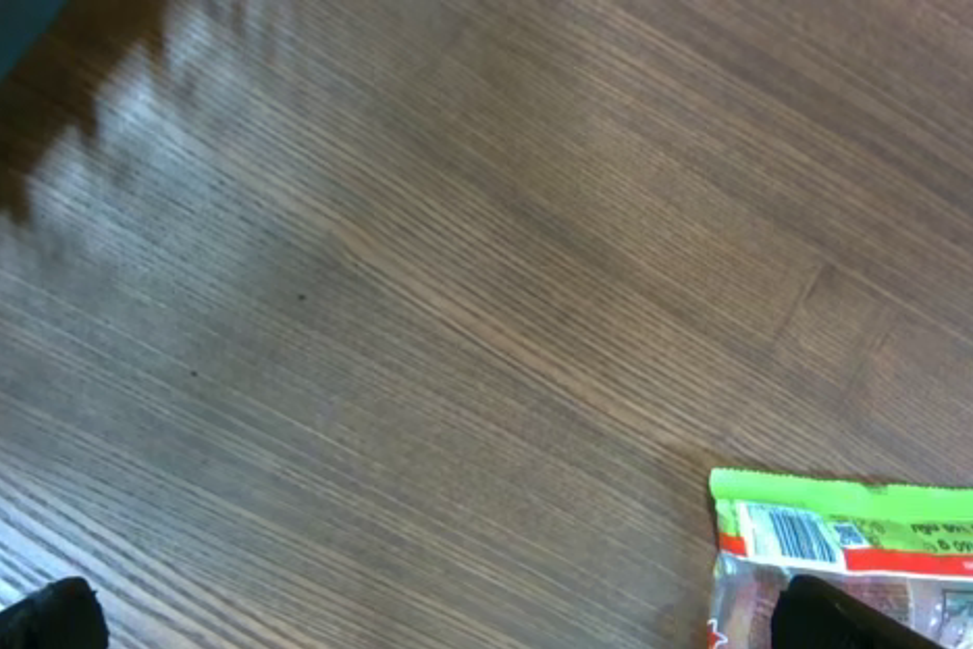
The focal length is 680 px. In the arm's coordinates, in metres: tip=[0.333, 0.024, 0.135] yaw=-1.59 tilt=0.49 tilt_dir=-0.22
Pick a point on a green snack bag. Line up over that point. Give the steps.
Green snack bag: pixel (924, 548)
Going straight down, the gripper lands at: (396, 480)
Offset right in the image ≈ 0.208 m
Offset up in the image ≈ -0.029 m
Image right, in the arm's axes = (cos(yaw), sin(yaw)) = (cos(-1.59), sin(-1.59)) = (-0.019, -1.000)
Image up, in the arm's axes = (-sin(yaw), cos(yaw)) = (1.000, -0.019)
Move = offset right * image right + offset up * image up = 0.208 * (-0.019, -1.000) + (-0.029) * (1.000, -0.019) = (-0.033, -0.207) m
New position = tip + move = (0.333, 0.024) + (-0.033, -0.207) = (0.300, -0.183) m
Distance to move = sqrt((-0.033)^2 + (-0.207)^2) = 0.210 m
Already lined up (within 0.02 m)? 0.210 >= 0.02, so no
